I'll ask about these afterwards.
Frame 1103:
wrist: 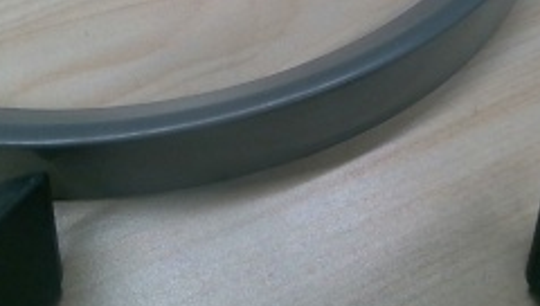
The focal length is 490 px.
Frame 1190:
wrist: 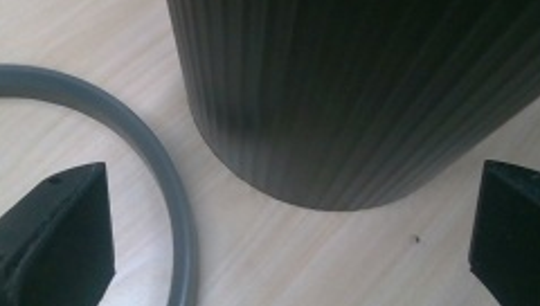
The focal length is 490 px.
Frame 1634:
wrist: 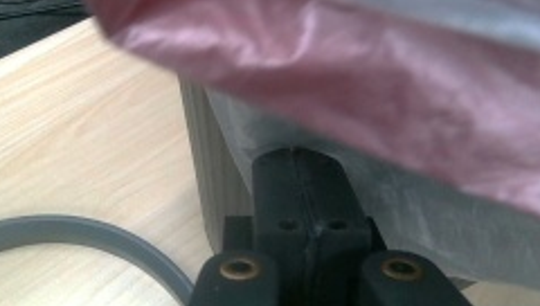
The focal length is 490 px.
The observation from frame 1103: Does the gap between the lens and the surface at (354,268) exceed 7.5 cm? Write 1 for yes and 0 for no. 1
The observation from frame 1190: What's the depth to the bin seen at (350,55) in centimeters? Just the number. 16.0
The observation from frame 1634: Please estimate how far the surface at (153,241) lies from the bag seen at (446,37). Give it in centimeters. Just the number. 29.5
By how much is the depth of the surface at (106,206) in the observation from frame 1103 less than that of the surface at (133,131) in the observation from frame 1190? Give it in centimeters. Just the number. 20.1
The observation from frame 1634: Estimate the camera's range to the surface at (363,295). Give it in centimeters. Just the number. 7.3
